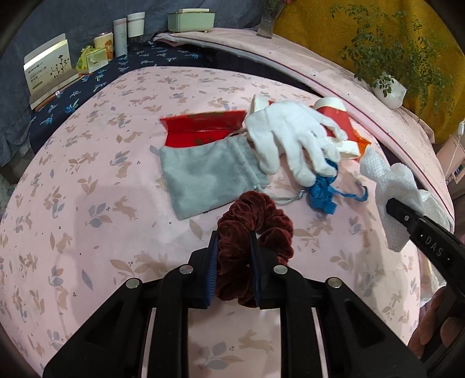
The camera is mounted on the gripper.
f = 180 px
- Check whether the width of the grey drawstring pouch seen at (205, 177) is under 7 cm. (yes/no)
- no
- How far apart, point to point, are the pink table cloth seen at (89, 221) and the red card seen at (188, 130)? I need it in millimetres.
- It's about 152 mm.
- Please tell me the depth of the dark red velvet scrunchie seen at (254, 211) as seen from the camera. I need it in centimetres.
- 13.4 cm from the camera.
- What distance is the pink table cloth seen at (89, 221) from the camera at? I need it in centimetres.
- About 13.2 cm from the camera.
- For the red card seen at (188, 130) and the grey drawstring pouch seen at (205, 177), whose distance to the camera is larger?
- Looks like the red card.
